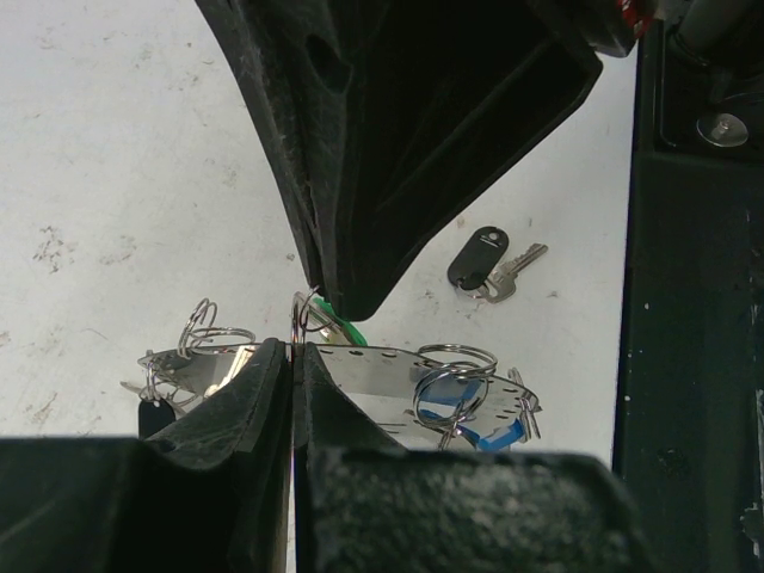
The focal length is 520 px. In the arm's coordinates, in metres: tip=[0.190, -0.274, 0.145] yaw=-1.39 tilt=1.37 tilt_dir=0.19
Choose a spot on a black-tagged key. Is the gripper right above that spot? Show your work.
Black-tagged key: at (475, 262)
Spot straight below the gripper: (318, 446)
Error right in the picture ≈ 0.094 m
Error up in the picture ≈ 0.106 m
Picture right, in the arm's axes = (cos(yaw), sin(yaw)) = (cos(-1.39), sin(-1.39)) = (0.180, -0.984)
Picture up, in the arm's axes = (-sin(yaw), cos(yaw)) = (0.984, 0.180)
Move = error right * picture right + error up * picture up = 0.094 * (0.180, -0.984) + 0.106 * (0.984, 0.180) = (0.121, -0.073) m
Target = tip + move = (0.190, -0.274) + (0.121, -0.073) = (0.311, -0.347) m
Length of the move = sqrt(0.121^2 + (-0.073)^2) = 0.141 m
Lined up (within 0.02 m)? 0.141 >= 0.02, so no
